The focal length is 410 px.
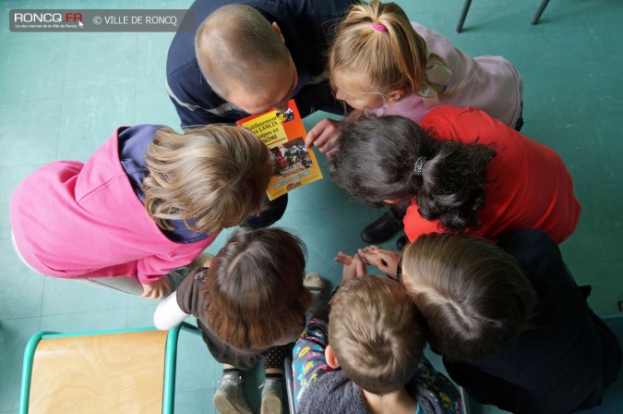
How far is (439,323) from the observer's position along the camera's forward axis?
1.00m

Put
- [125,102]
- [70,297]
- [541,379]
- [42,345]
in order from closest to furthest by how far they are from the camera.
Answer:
[541,379] < [42,345] < [70,297] < [125,102]

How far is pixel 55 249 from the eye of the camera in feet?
3.98

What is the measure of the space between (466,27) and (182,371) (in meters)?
2.30

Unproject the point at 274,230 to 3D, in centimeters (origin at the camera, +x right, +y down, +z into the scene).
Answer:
(-11, 7, 120)

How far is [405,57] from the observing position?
1178mm

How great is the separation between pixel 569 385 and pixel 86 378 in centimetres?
144

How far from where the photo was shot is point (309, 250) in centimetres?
199

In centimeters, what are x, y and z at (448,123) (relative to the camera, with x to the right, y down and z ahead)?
(40, -24, 120)

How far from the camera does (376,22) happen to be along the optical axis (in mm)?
1175

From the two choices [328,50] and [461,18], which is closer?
[328,50]

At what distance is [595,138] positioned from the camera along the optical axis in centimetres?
206

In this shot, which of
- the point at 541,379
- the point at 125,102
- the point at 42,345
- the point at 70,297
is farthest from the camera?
the point at 125,102

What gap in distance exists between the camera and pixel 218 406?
1662mm

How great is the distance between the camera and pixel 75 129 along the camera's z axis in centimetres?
224

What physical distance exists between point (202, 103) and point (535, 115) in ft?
5.51

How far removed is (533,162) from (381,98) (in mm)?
477

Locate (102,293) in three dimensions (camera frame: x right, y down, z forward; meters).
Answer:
(-0.98, 0.41, 1.95)

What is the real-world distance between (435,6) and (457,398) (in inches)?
81.4

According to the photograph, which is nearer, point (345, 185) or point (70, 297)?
point (345, 185)

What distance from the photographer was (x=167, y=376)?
129 centimetres

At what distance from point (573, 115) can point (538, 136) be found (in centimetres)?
22
